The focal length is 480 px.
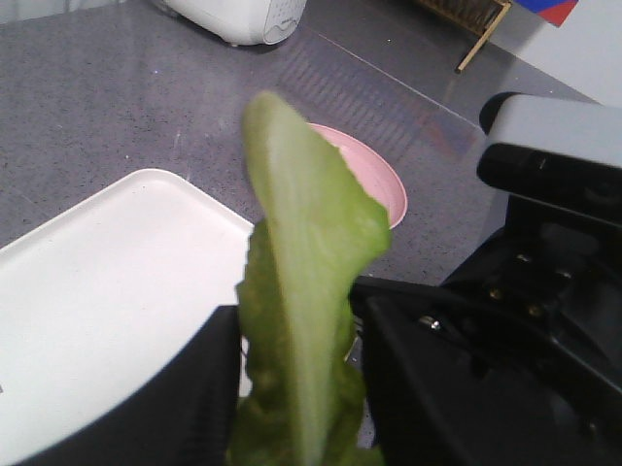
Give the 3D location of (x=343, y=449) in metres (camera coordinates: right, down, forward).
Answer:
(0.010, 0.049, 0.101)

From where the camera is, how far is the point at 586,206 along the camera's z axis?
0.151m

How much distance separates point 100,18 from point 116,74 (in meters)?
0.149

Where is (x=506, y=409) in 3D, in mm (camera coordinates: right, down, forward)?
(31, 29, 71)

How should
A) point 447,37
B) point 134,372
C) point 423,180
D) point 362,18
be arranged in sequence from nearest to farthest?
point 134,372 → point 423,180 → point 362,18 → point 447,37

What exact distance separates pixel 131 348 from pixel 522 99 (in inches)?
12.29

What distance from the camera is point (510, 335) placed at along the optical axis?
0.509ft

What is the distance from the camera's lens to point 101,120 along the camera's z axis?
54.2 cm

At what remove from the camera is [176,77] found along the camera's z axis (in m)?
0.660

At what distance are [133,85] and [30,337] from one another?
0.368 m

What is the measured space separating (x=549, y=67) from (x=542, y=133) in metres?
1.245

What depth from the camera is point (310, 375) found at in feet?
0.322

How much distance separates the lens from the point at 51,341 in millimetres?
345

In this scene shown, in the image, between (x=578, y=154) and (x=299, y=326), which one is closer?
(x=299, y=326)

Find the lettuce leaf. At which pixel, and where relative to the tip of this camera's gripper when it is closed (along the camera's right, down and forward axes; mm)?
[300,272], offset (0, -18, -18)

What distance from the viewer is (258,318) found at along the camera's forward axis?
0.355ft

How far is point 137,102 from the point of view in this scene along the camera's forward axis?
58.9cm

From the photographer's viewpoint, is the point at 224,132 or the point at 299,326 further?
the point at 224,132
